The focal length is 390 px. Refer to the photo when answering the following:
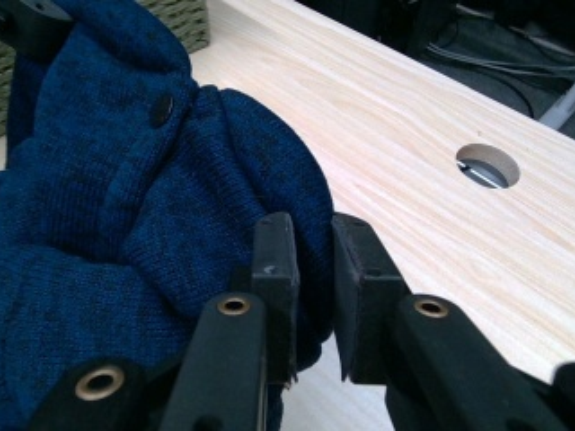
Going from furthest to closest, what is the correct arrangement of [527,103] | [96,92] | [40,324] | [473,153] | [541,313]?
[527,103], [473,153], [541,313], [96,92], [40,324]

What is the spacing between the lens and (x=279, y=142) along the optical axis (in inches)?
4.14

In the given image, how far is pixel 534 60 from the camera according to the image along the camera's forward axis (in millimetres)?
1671

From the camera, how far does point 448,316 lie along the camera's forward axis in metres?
0.067

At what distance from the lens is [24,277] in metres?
0.095

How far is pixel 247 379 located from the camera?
5.2 cm

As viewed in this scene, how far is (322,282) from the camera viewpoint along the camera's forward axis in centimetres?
9.6

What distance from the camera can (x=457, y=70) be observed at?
1.612 metres

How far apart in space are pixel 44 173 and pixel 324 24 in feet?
1.342

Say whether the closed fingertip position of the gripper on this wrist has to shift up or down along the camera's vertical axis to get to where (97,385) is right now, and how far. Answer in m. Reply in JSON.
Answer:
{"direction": "down", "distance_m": 0.018}

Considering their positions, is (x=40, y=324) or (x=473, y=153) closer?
(x=40, y=324)

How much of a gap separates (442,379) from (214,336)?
0.033 m

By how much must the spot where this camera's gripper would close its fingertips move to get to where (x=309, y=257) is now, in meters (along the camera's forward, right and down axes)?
(-0.016, 0.002, 0.004)

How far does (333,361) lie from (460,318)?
166 mm

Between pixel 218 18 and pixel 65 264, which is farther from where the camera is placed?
pixel 218 18

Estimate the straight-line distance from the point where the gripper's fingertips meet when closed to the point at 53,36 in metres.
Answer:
0.116

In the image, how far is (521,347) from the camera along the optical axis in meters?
0.231

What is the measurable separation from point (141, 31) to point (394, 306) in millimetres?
113

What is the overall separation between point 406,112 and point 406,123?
15 mm

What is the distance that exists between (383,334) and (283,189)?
0.043m

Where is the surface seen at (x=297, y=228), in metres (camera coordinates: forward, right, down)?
(0.098, 0.002, 0.003)

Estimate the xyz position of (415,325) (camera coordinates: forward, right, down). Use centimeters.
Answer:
(6.4, 2.1, 1.8)

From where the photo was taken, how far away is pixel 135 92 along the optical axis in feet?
0.392

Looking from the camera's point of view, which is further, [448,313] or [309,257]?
[309,257]

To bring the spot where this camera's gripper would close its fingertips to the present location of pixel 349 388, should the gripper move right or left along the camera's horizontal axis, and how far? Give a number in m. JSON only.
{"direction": "right", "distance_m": 0.029}

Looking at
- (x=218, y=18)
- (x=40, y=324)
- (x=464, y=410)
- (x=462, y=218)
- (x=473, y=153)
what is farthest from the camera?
(x=218, y=18)

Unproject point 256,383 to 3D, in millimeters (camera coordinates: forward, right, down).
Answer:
(52, -4, 22)
